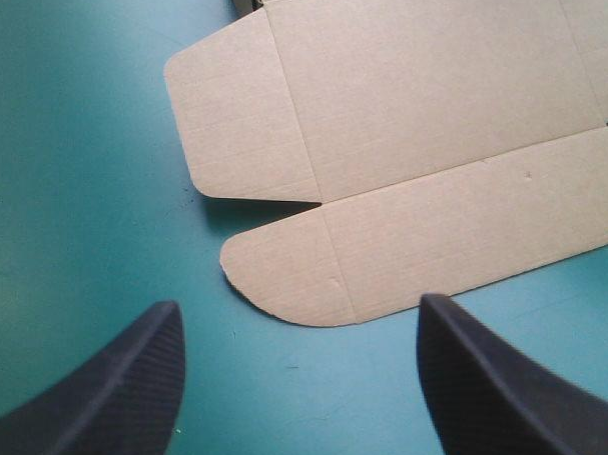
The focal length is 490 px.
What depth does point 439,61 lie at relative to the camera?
423 millimetres

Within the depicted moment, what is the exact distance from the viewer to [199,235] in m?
0.415

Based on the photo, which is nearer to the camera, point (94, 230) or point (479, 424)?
point (479, 424)

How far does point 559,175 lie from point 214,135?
28.9cm

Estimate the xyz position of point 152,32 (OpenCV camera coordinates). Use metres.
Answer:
(-0.160, -0.207, 0.516)

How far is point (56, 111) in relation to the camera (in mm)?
471

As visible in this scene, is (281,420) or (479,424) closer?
(479,424)

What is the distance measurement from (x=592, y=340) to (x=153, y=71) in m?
0.452

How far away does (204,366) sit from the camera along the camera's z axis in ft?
1.216

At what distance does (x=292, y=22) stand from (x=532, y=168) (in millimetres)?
236

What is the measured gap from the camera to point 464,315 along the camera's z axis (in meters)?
0.105

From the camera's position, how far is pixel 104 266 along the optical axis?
404mm

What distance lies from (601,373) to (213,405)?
0.278 metres

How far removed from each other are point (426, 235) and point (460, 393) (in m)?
0.313

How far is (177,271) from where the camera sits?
0.402m

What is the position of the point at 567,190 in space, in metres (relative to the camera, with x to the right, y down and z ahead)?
(0.220, -0.031, 0.420)

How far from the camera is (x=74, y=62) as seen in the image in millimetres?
497

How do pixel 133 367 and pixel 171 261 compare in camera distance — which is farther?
pixel 171 261

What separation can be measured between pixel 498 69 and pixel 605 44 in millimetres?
108

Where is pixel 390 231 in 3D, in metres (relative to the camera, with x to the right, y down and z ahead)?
(0.069, 0.003, 0.398)

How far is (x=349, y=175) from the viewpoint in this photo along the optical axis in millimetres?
401
